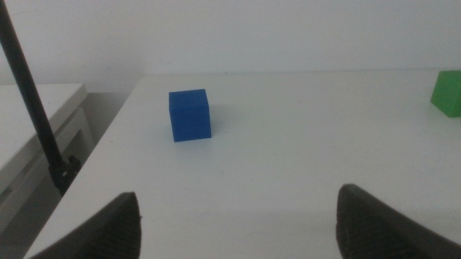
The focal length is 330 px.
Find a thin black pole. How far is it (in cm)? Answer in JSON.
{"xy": [32, 101], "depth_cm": 44.1}
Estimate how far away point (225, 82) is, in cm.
62.5
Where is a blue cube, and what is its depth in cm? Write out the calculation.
Position in the image: (191, 114)
Opposite edges: (187, 90), (192, 140)
Span in the image = √((192 - 187)² + (140 - 90)²) = 50 px
Physical span ≈ 7.1 cm
Distance from the camera = focal length × physical span / span in the image = 330 × 7.1 / 50 = 46.9 cm
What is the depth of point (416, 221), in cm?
31.1
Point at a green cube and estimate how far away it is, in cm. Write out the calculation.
Position in the image: (448, 94)
Opposite edges: (445, 70), (445, 114)
Span in the image = 114 - 70 = 44 px
Physical span ≈ 6.6 cm
Distance from the camera = focal length × physical span / span in the image = 330 × 6.6 / 44 = 49.5 cm
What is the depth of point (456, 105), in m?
0.461
